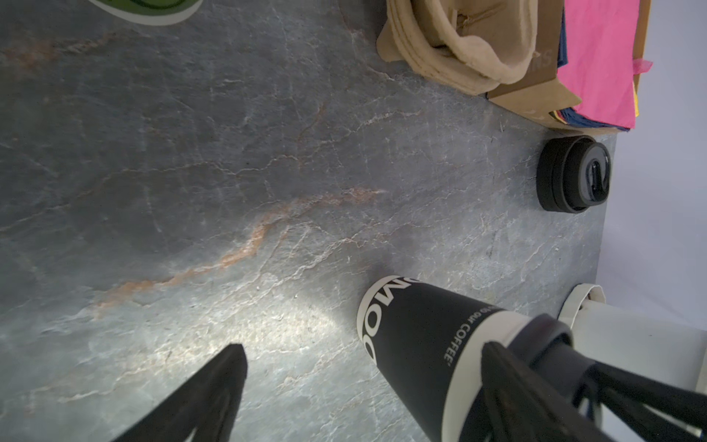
Check whether the cup @ [417, 336] sits less than 2cm away from the jaw tips.
A) No
B) Yes
A
